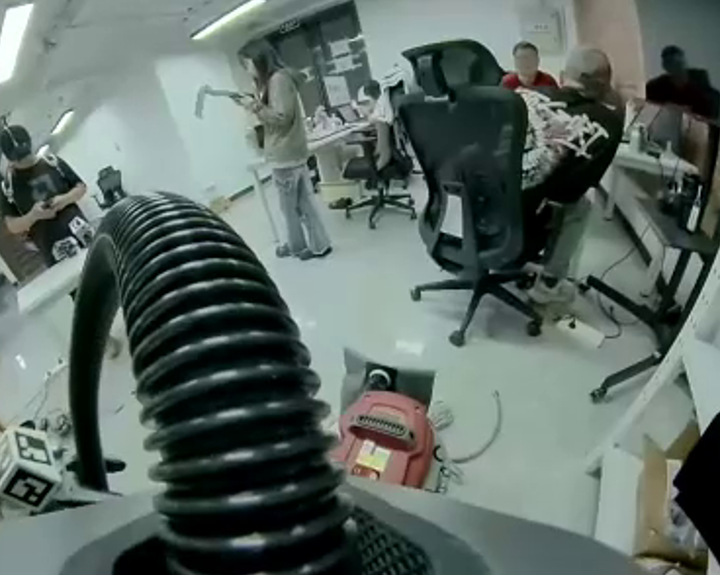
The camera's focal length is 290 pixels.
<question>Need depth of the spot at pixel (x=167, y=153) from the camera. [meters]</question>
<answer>Maybe 3.79 meters.</answer>
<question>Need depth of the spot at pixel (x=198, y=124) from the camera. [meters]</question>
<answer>Maybe 3.80 meters.</answer>
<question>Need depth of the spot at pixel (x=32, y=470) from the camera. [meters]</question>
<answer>Maybe 0.16 meters.</answer>
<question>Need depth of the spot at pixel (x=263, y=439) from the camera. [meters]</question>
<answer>Maybe 0.05 meters.</answer>
